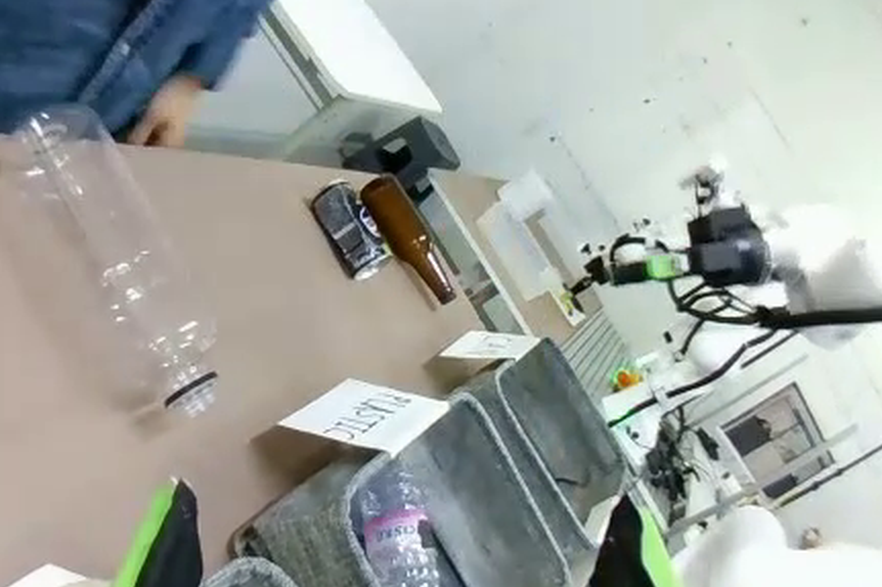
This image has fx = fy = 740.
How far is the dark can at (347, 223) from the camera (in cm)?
85.8
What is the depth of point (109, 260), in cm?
55.4
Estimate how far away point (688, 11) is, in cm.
297.8
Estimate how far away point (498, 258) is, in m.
2.077
